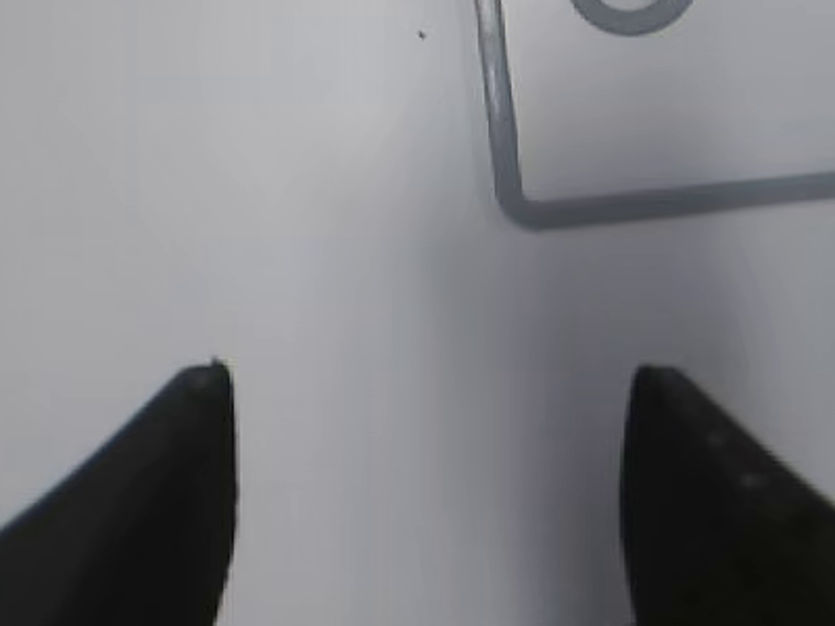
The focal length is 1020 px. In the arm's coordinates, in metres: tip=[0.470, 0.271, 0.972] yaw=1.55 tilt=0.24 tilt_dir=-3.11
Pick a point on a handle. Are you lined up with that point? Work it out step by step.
Handle: at (639, 21)
Spot straight below the gripper: (427, 200)
Error right in the image: about 0.064 m
Error up in the image: about 0.056 m
Image right, in the arm's axes = (cos(yaw), sin(yaw)) = (cos(1.55), sin(1.55)) = (0.021, 1.000)
Image up, in the arm's axes = (-sin(yaw), cos(yaw)) = (-1.000, 0.021)
Move = error right * image right + error up * image up = 0.064 * (0.021, 1.000) + 0.056 * (-1.000, 0.021) = (-0.055, 0.065) m
Goal = tip + move = (0.470, 0.271) + (-0.055, 0.065) = (0.415, 0.336) m
Distance to move = sqrt((-0.055)^2 + 0.065^2) = 0.085 m
Lined up (within 0.02 m)? 0.085 >= 0.02, so no
